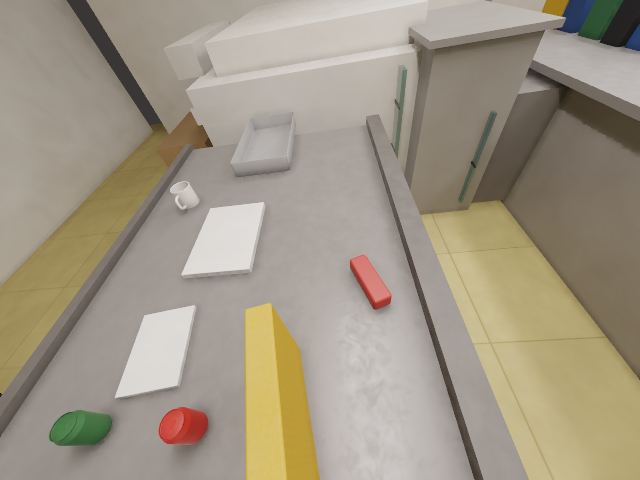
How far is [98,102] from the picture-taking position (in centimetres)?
311.1

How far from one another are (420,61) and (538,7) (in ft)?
8.90

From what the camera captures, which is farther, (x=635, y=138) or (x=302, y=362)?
(x=635, y=138)

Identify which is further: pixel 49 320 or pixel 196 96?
pixel 49 320

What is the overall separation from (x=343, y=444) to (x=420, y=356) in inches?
9.91

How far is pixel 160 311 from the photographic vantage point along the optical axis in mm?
761

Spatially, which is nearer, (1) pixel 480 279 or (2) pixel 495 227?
(1) pixel 480 279

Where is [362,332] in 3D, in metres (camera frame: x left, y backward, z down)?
(-0.111, -0.632, 0.243)

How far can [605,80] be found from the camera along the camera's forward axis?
1117 mm

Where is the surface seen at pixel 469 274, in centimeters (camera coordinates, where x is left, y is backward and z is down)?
(-95.6, -154.0, 22.1)

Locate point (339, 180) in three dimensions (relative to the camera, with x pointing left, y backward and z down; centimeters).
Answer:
(-8.8, -108.2, -26.7)

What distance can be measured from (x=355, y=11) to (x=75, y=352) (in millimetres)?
2000

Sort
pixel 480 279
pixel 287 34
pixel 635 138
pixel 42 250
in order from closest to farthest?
pixel 635 138 → pixel 287 34 → pixel 480 279 → pixel 42 250

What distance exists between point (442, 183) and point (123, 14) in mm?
3974

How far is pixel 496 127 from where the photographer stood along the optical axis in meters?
1.42

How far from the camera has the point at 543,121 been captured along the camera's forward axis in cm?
141.1

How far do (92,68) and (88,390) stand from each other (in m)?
4.23

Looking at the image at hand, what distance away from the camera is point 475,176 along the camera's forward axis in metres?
1.67

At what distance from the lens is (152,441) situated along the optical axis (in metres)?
0.54

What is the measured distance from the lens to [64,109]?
2.71 metres

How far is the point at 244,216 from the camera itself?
38.20 inches

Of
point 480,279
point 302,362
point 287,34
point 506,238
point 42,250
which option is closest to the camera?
point 302,362

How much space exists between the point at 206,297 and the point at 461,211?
6.248ft
